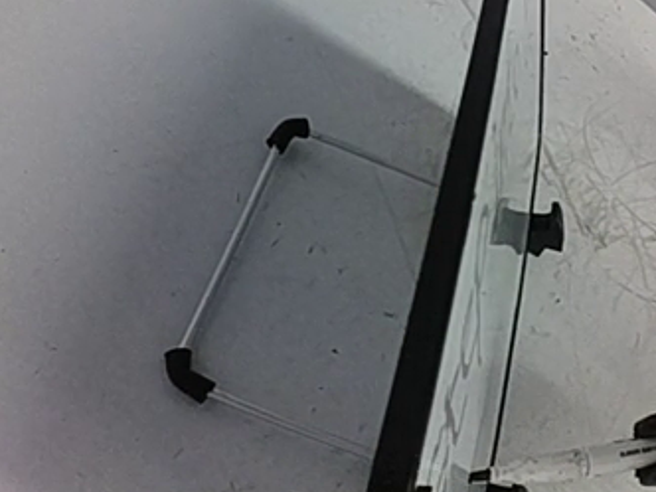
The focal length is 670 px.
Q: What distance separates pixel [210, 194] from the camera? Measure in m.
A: It's roughly 0.335 meters from the lens.
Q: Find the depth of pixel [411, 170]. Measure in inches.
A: Close to 15.2 inches.
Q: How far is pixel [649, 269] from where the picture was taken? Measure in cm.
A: The depth is 41.3 centimeters.
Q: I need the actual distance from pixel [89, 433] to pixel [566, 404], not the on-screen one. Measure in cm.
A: I get 23.9 centimeters.
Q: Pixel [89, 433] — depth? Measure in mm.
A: Its depth is about 261 millimeters.
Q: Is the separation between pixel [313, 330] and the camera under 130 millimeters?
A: no
